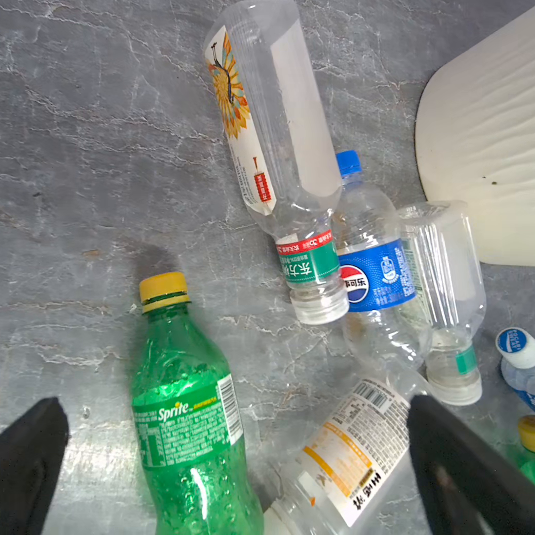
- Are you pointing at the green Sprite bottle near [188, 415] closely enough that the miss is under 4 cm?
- Nope.
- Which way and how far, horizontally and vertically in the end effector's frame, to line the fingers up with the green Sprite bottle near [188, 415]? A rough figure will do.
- 0.02 m left, 0.08 m down.
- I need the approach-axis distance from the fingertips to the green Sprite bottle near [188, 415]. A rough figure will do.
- 0.06 m.
